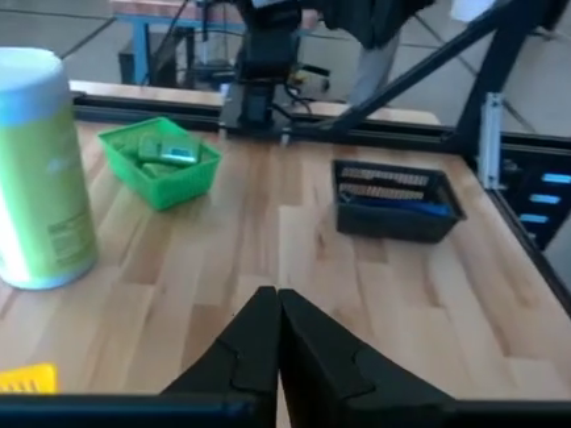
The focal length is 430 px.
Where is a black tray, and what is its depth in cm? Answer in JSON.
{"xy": [367, 182], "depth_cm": 59.6}
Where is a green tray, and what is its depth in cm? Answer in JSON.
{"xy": [169, 190], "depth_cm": 54.9}
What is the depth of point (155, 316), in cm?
42.9
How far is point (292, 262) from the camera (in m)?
0.503
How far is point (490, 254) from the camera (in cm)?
53.4
